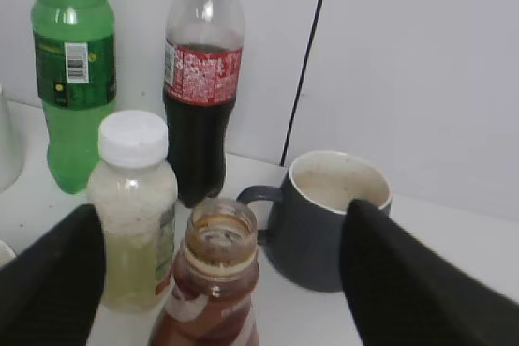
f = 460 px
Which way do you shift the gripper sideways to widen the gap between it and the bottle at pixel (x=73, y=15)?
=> right
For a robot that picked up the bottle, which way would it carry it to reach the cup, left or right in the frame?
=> right
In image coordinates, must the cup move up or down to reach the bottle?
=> up
